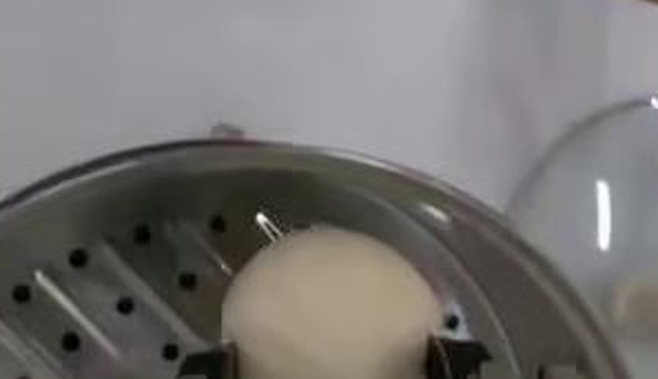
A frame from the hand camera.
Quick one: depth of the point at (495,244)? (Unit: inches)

9.3 in.

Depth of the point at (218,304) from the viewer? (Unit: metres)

0.275 m.

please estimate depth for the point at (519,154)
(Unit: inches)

19.0 in.

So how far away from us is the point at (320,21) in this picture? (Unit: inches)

17.1 in.

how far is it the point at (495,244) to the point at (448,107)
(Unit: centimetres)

23.7 cm.

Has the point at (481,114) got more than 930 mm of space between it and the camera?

Nope.

